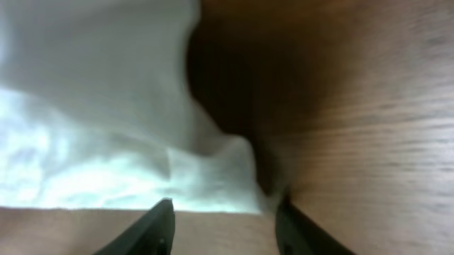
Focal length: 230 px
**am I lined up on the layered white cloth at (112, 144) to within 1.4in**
No

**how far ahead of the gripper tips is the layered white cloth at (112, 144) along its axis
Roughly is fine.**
3cm along the approach axis.

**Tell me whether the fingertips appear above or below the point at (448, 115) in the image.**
The fingertips appear below the point at (448, 115) in the image.

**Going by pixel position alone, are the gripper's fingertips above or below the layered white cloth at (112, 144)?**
The gripper's fingertips appear below the layered white cloth at (112, 144) in the picture.

